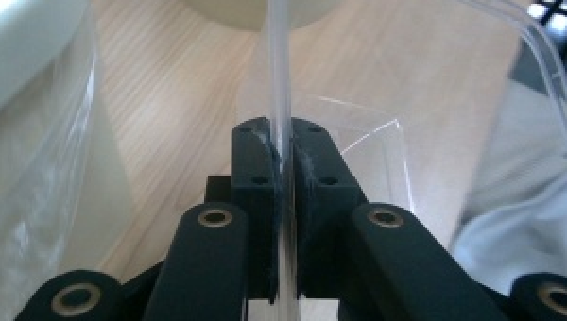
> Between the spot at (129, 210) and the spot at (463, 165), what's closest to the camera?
The spot at (129, 210)
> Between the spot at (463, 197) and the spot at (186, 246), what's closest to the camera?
The spot at (186, 246)
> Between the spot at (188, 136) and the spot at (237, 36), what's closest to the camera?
The spot at (188, 136)
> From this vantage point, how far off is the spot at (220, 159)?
21.8 cm
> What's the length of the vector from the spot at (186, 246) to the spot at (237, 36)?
21.2 cm
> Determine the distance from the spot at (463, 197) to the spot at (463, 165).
2.0 cm
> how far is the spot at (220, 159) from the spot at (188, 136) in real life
2.2 cm
